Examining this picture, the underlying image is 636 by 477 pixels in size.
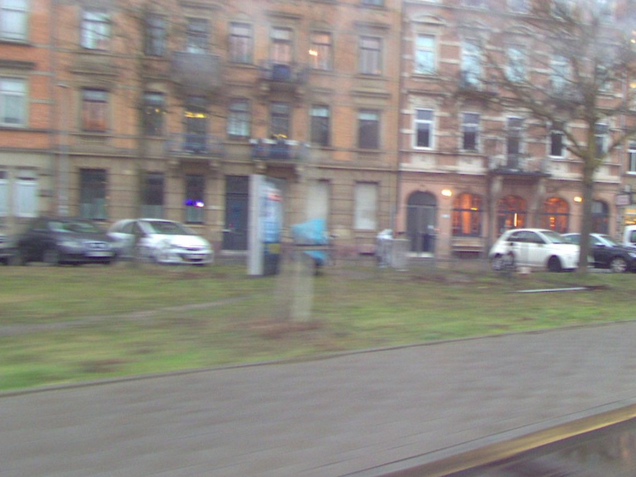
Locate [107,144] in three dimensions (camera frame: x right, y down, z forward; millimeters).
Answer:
(-9483, -4097, 29896)

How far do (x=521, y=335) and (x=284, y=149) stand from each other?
22.8m

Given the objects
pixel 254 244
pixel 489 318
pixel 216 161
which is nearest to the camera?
pixel 489 318

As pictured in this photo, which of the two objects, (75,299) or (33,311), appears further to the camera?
(75,299)

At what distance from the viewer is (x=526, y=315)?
33.1ft

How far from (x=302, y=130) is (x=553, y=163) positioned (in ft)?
44.8

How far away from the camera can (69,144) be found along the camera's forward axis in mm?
29680

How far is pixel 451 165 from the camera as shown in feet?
106

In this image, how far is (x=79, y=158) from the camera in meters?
29.7

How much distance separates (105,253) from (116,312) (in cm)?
758

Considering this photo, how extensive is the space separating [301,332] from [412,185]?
81.8 feet

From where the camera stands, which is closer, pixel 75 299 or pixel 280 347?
pixel 280 347

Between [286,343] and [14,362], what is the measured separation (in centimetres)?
281

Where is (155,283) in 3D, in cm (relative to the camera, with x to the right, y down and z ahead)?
(-339, 93, 1374)

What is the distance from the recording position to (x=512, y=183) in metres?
32.9

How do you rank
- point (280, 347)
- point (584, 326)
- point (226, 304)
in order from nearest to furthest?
point (280, 347)
point (584, 326)
point (226, 304)

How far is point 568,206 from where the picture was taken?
1340 inches

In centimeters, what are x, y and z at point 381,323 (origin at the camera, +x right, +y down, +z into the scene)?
(94, 120, 918)

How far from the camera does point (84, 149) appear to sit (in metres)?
29.7

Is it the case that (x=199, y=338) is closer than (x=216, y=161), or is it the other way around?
(x=199, y=338)

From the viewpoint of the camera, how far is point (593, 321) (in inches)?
379

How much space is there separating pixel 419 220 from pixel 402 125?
188 inches

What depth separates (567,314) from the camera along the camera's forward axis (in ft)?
33.6
